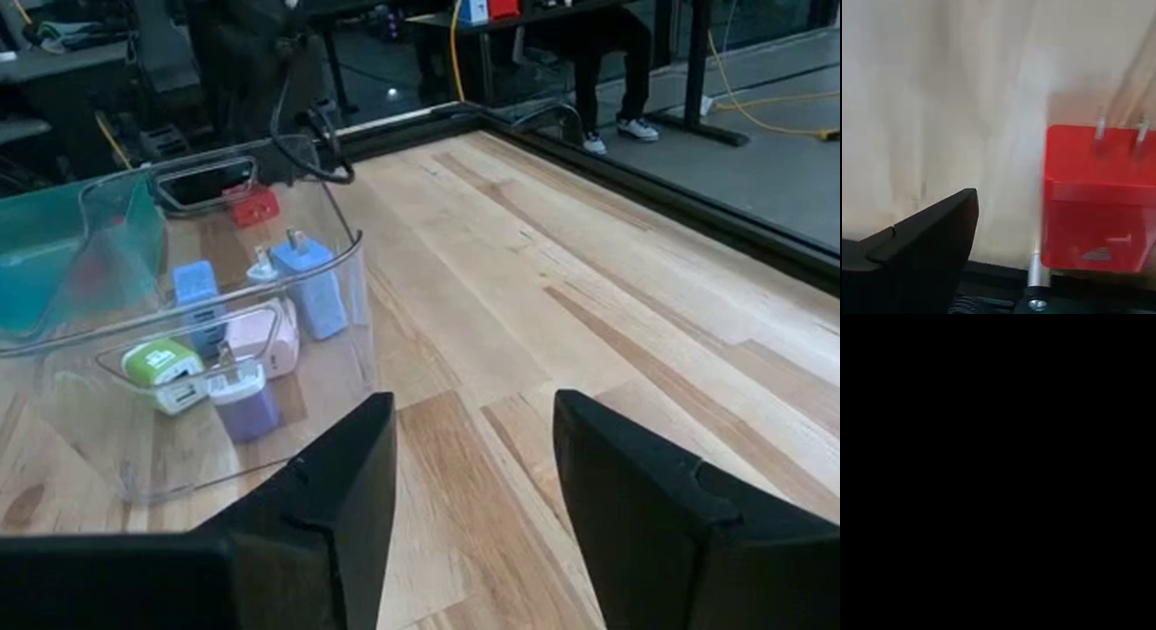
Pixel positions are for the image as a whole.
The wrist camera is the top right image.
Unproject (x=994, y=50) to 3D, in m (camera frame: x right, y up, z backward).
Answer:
(-0.001, 0.035, -0.100)

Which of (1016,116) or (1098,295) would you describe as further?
(1098,295)

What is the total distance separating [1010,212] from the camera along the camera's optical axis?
153 millimetres

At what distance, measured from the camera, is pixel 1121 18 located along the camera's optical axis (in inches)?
3.33

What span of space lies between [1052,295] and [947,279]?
0.093 m

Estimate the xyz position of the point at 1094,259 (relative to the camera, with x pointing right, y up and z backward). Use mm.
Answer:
(39, -42, -117)

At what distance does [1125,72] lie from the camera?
95 millimetres

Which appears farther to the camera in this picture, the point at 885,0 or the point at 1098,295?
the point at 1098,295

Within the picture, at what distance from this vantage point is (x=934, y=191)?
0.151 m

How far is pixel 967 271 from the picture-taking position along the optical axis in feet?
0.611

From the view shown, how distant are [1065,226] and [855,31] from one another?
9.5cm

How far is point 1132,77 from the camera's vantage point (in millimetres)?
96

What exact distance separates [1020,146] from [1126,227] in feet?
0.171

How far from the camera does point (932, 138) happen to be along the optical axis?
0.424 ft

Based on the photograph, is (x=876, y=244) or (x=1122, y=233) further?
(x=1122, y=233)

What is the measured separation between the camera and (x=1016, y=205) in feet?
0.488

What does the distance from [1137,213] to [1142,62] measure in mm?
50
